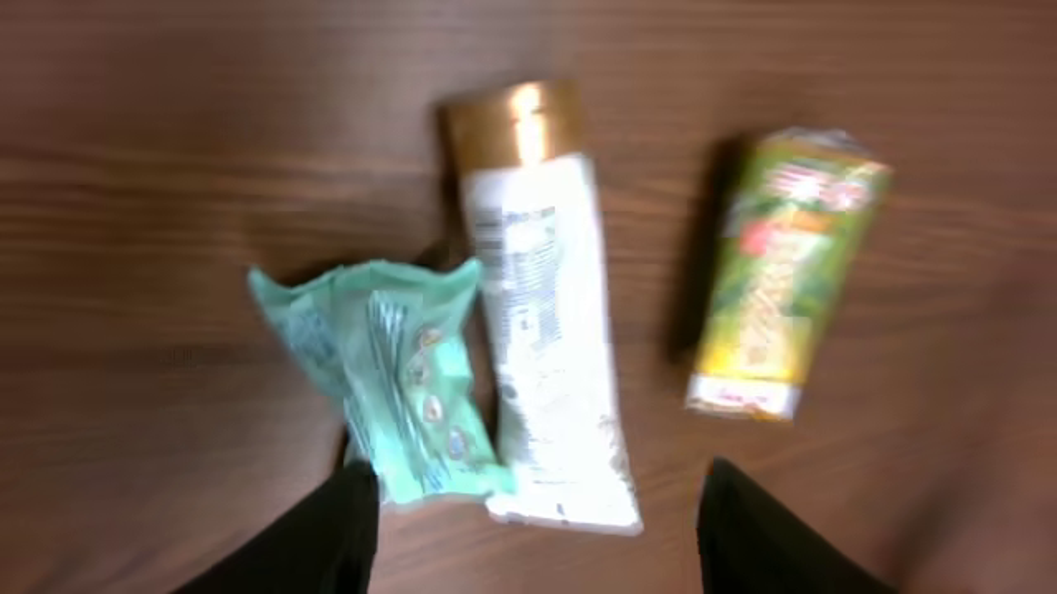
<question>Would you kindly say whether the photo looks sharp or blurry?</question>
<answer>The photo looks blurry, with soft details and unreadable print.</answer>
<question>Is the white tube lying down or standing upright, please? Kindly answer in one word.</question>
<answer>Lying</answer>
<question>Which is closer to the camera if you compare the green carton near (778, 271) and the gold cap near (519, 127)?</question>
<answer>the gold cap</answer>
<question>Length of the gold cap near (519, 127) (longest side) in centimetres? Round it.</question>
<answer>5 cm</answer>
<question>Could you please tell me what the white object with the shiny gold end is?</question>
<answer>It looks like a squeeze tube with a gold cap.</answer>
